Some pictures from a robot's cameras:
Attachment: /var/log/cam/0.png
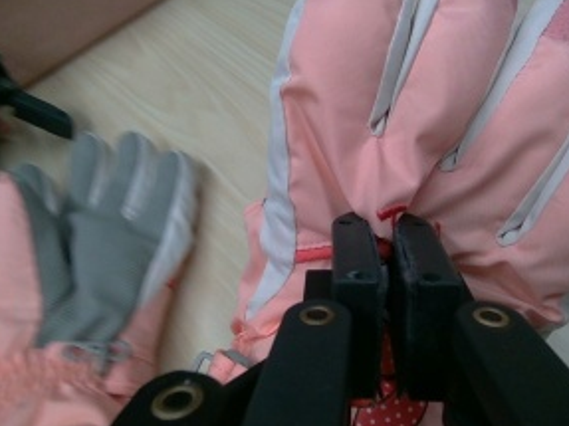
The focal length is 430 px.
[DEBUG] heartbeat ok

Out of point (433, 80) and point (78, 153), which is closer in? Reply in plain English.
Of point (433, 80) and point (78, 153), the one in front from the camera's view is point (433, 80).
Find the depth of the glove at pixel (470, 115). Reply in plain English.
Looking through the camera, the glove at pixel (470, 115) is about 9.1 cm away.
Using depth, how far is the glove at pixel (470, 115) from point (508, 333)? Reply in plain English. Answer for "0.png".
The Euclidean distance from the glove at pixel (470, 115) to point (508, 333) measures 5.1 cm.
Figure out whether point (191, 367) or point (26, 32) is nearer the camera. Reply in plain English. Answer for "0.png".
In the comparison between point (26, 32) and point (191, 367), the closer to the camera is point (191, 367).
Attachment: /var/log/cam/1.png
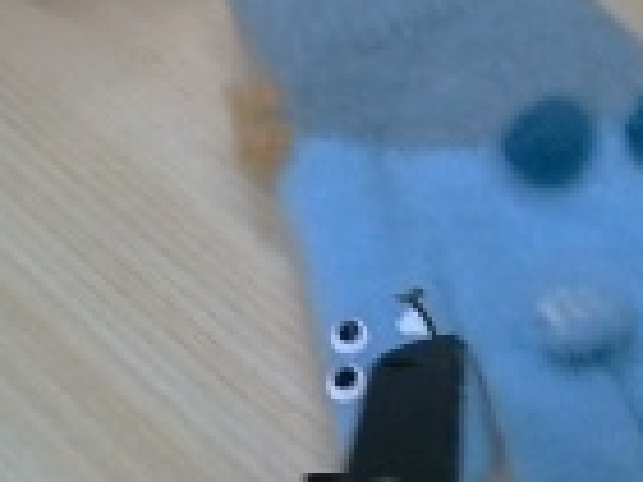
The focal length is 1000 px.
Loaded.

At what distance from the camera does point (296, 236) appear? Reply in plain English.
Looking through the camera, point (296, 236) is about 16.4 cm away.
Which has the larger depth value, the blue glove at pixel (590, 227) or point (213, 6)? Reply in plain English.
Between the blue glove at pixel (590, 227) and point (213, 6), the one lying at greater depth is point (213, 6).
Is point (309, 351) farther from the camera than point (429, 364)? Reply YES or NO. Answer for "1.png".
YES
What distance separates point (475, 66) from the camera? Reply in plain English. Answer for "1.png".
Point (475, 66) has a depth from the camera of 16.7 cm.
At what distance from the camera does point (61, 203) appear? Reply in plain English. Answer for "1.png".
The depth of point (61, 203) is 17.5 cm.
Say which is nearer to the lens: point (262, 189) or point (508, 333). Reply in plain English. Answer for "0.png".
Between point (508, 333) and point (262, 189), the nearer to the camera turns out to be point (508, 333).
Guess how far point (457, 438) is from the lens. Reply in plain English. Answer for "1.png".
The z-distance from the camera to point (457, 438) is 8.3 cm.
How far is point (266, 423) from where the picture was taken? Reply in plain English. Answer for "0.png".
The z-distance from the camera to point (266, 423) is 4.8 cm.
